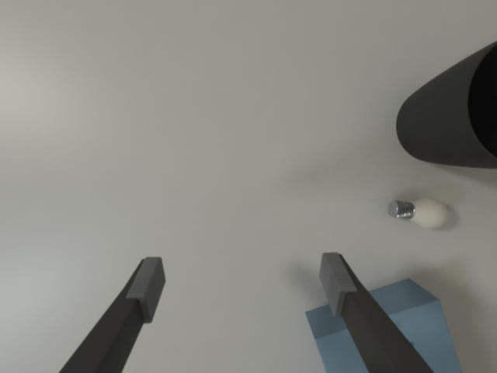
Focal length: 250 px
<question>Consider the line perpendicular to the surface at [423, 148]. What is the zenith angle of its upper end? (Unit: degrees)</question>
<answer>84</answer>
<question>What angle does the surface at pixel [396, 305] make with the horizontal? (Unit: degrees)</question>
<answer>90</answer>
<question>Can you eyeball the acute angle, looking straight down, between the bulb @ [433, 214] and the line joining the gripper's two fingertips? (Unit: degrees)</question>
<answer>8</answer>
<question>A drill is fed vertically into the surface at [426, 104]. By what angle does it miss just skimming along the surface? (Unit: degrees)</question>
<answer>4</answer>
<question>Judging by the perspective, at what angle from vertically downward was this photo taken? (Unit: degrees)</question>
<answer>4</answer>
